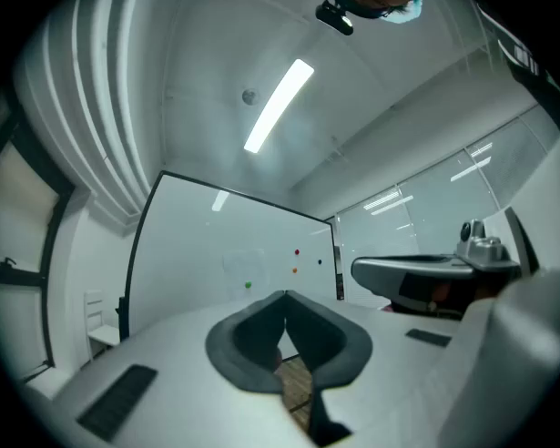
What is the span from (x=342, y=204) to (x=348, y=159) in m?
0.784

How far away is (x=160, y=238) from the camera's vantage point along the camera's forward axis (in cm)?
45.5

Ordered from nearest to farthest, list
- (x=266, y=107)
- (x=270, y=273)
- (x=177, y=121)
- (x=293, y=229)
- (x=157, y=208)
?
1. (x=157, y=208)
2. (x=270, y=273)
3. (x=293, y=229)
4. (x=266, y=107)
5. (x=177, y=121)

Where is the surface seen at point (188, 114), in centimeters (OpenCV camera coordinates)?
(-131.4, -156.0, 143.3)

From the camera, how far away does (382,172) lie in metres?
1.690

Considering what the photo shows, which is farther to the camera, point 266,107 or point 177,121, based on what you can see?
point 177,121

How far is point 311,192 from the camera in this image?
3031mm

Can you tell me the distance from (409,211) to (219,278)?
2.098 meters

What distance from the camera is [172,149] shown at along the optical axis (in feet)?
6.312

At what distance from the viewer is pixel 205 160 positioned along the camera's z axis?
2294mm

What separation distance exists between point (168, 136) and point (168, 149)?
314 millimetres

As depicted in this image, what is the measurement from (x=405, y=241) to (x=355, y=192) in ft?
3.634

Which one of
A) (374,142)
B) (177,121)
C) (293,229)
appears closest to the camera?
(293,229)

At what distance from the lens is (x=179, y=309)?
0.411 metres

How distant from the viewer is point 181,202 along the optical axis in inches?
21.35

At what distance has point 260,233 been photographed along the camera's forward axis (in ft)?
2.354

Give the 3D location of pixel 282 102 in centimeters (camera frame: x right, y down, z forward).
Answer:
(2.0, -120.2, 109.4)

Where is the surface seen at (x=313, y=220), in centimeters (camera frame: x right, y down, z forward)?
(24.7, -2.4, 98.8)

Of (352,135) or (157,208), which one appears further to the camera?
(352,135)

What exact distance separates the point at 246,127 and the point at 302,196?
1993 mm

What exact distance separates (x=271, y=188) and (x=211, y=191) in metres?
2.570

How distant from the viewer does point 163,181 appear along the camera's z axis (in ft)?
1.685

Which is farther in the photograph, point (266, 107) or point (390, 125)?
point (390, 125)
